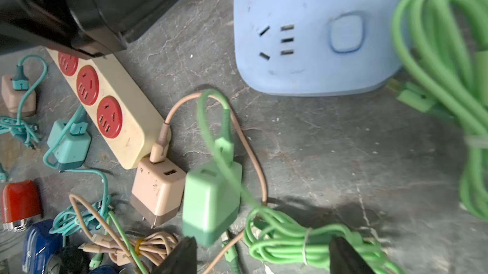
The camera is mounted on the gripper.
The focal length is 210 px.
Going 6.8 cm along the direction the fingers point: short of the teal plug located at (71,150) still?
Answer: yes
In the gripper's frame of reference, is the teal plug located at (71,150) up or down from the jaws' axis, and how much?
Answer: You'd move 4.9 cm down.
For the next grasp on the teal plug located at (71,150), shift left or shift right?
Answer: From what I can see, left.
